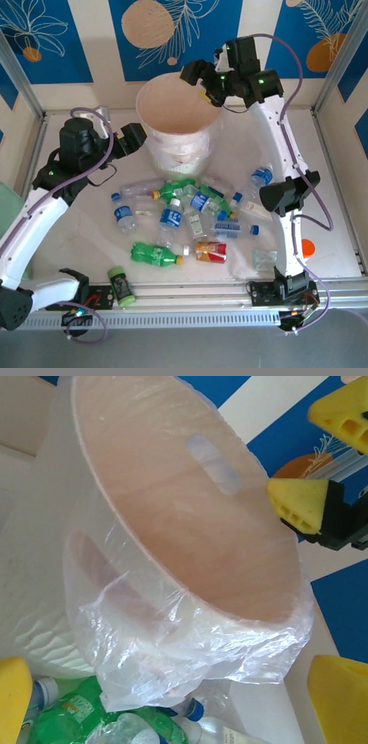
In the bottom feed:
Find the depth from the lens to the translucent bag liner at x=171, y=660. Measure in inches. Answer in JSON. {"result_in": 7.8}
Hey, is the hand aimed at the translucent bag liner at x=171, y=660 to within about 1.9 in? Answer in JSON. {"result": false}
